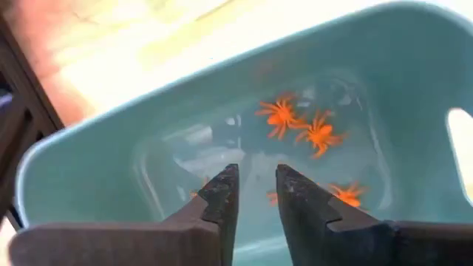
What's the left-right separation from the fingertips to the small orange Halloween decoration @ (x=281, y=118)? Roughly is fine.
Roughly 20 mm right.

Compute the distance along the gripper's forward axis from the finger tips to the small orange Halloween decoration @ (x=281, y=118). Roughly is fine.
62 mm along the approach axis.

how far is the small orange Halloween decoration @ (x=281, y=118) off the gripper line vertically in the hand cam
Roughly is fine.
Go 10 mm up.

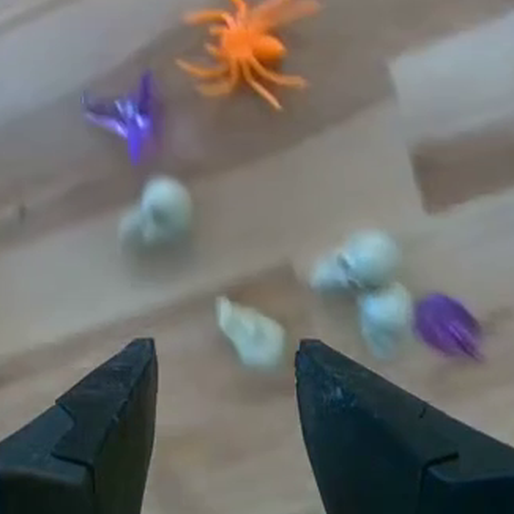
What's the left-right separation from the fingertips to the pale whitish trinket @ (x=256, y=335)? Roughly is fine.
Roughly 12 mm right.

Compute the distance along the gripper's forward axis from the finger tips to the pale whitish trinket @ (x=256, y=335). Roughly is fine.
45 mm along the approach axis.

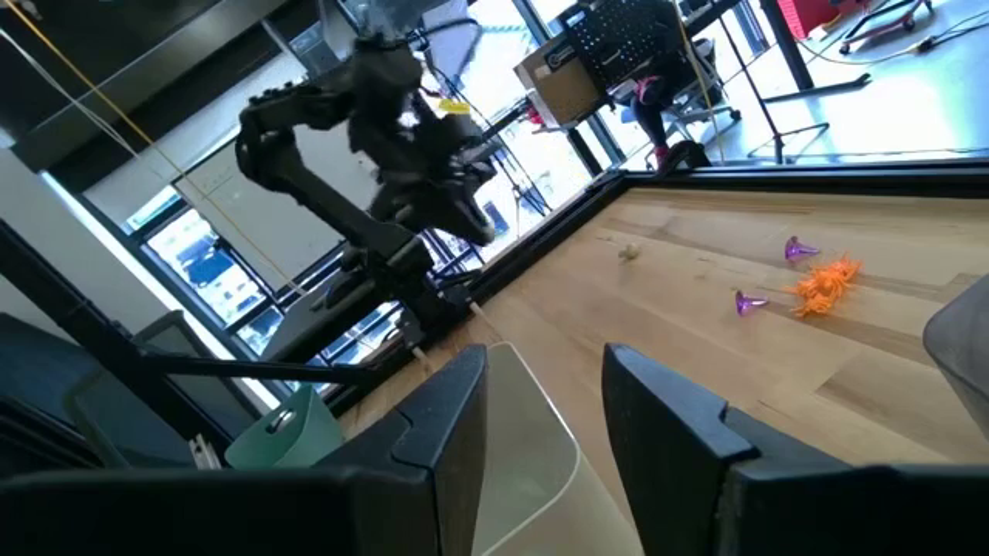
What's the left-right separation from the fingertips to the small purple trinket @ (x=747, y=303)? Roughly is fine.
Roughly 178 mm right.

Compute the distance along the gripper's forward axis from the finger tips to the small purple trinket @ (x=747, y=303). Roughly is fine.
263 mm along the approach axis.

